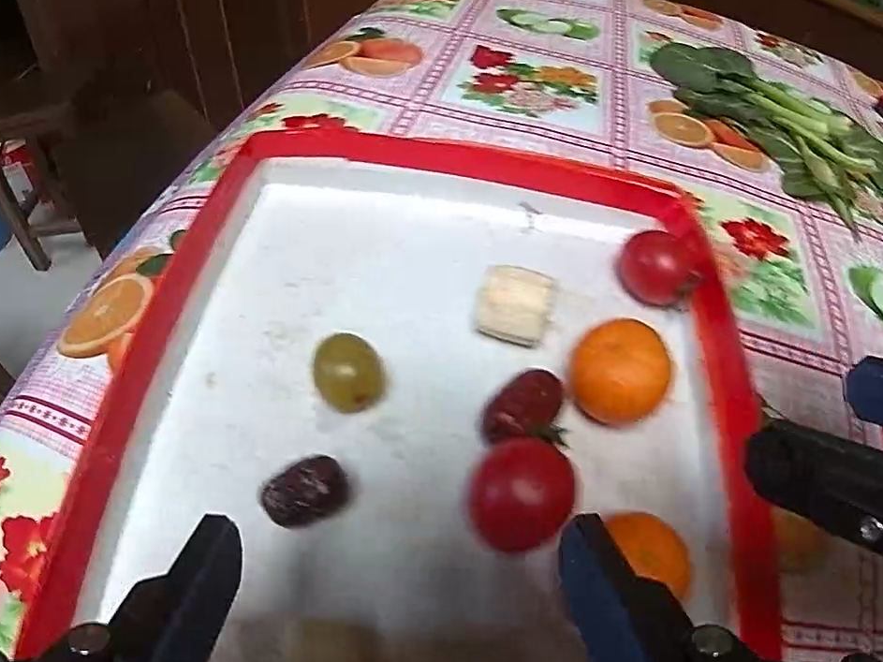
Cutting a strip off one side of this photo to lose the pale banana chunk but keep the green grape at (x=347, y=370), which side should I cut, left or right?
right

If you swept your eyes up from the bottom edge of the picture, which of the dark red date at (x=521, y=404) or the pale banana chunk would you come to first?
the dark red date

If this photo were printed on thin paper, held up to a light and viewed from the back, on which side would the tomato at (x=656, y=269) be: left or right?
left

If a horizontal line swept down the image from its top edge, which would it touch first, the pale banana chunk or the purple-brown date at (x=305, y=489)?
the pale banana chunk

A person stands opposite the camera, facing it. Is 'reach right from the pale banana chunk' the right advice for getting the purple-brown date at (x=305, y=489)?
yes

